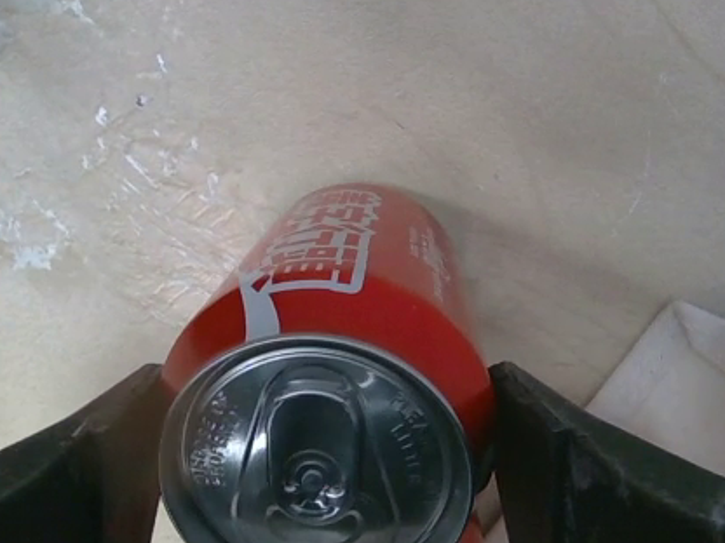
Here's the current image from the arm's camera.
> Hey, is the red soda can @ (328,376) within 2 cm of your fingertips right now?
no
